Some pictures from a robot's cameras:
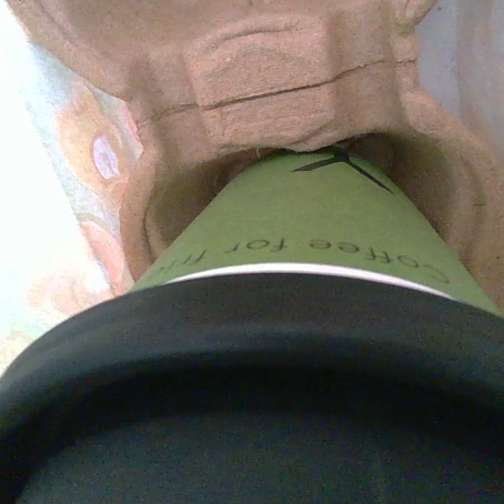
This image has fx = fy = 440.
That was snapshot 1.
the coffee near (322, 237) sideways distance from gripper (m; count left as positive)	-0.005
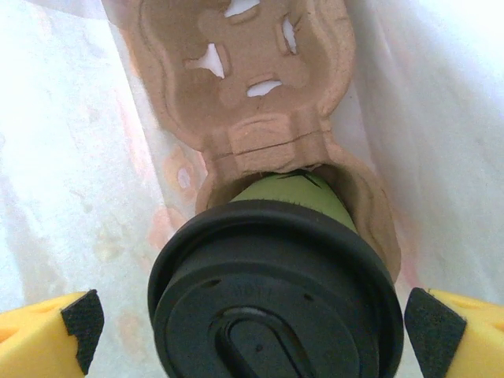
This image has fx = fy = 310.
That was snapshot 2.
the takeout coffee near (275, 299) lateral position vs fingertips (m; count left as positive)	-0.007
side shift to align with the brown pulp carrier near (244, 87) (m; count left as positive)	+0.005
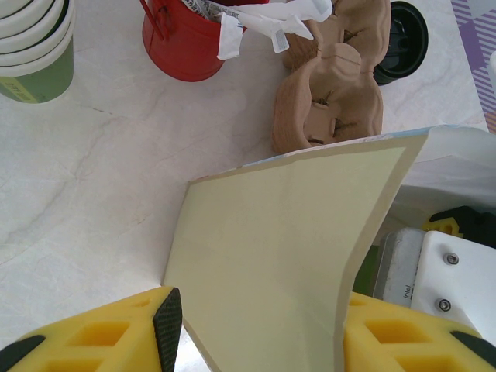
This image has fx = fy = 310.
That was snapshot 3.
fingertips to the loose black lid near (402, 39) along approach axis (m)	0.369
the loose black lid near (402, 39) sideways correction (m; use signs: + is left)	-0.207
